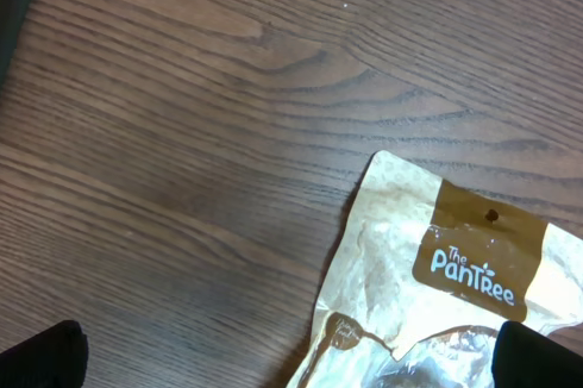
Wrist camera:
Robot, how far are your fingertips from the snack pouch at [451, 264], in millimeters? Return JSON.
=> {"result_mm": 153}
